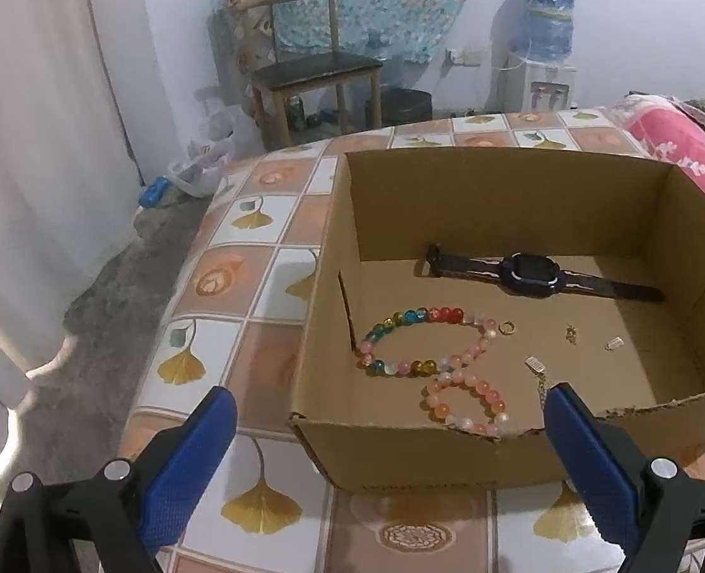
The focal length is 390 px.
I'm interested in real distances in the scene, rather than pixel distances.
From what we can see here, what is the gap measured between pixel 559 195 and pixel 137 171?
67.57 inches

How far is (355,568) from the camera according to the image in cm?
18.0

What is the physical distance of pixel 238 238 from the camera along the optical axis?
16.12 inches

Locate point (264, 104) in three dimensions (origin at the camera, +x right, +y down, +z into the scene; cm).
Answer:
(-36.7, -72.7, 141.1)

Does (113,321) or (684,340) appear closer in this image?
(684,340)

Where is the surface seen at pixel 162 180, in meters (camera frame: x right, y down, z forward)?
(-0.830, -0.449, 1.488)

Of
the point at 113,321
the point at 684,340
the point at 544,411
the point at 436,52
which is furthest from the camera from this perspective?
the point at 436,52

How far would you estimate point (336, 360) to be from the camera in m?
0.212

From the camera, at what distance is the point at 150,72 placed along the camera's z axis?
1.196 metres

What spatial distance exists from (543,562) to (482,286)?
22.5 cm

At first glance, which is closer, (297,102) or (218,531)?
(218,531)

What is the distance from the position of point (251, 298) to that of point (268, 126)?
137.3cm

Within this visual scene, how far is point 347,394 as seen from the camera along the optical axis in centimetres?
23.7

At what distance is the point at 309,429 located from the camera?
13.9 centimetres

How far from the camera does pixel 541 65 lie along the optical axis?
133.2cm

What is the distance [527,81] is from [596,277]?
1.518 m

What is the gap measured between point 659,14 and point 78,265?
110.67 inches

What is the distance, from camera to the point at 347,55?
1269 mm

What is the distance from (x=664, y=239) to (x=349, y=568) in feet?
1.212

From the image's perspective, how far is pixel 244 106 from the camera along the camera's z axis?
1608 millimetres

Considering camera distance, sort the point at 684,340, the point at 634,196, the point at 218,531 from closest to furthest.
the point at 218,531
the point at 684,340
the point at 634,196

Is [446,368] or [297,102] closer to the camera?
[446,368]

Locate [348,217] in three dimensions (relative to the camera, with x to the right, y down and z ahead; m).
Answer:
(-0.003, -0.052, 0.288)
